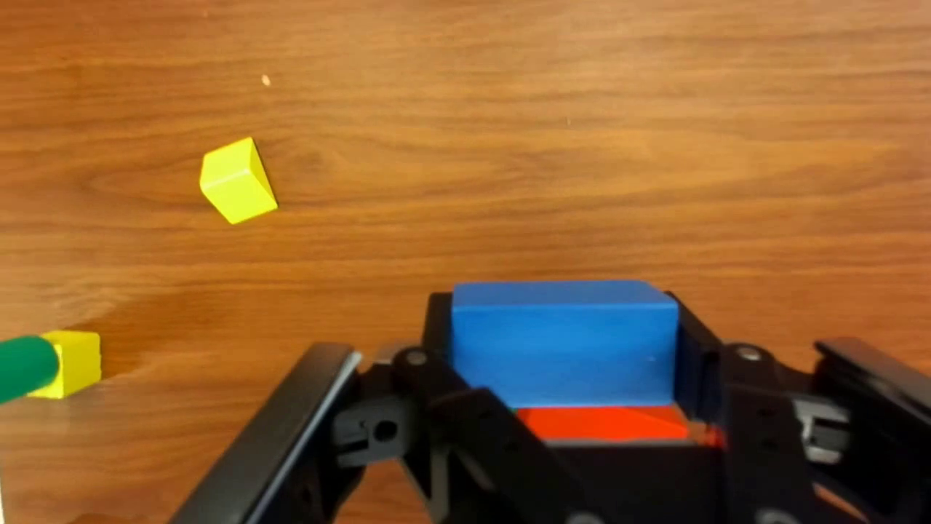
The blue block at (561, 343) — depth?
14.5 centimeters

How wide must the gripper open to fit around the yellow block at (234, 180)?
3.4 centimeters

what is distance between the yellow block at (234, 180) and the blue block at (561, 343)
21.6 centimeters

